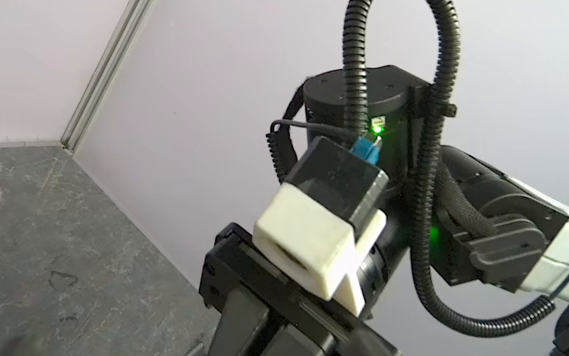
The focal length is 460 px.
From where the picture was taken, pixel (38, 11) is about sixty-nine centimetres away.
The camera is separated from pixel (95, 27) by eighty-four centimetres.
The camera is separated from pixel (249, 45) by eighty-four centimetres.
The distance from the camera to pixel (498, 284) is thirty-two centimetres.
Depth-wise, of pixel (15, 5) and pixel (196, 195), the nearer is pixel (15, 5).
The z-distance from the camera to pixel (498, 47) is seventy-four centimetres.
